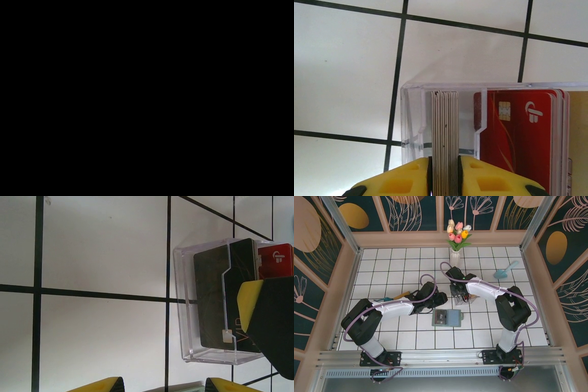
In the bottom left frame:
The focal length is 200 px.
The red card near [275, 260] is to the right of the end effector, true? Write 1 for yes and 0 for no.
1

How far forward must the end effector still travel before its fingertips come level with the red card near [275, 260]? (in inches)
5.1 inches.

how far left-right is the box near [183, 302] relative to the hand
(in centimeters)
1.8 centimeters to the right.

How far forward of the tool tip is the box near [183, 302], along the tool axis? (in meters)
0.107 meters.

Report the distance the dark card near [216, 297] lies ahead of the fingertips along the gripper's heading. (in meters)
0.098 meters.

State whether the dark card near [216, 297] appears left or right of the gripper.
Right.

